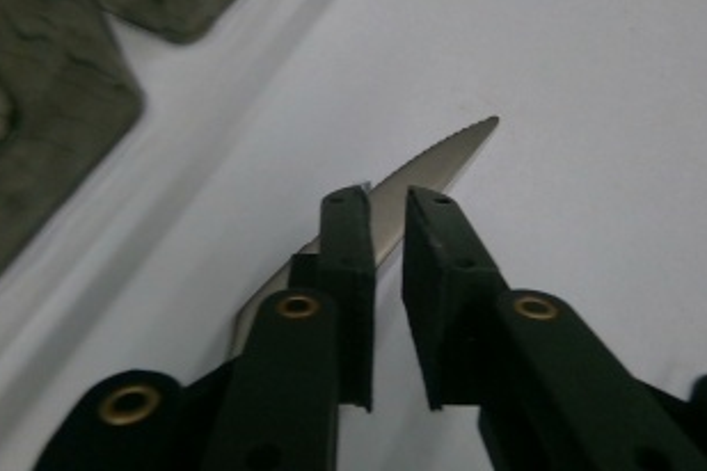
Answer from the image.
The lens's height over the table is 13cm.
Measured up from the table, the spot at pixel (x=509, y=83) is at 0cm.
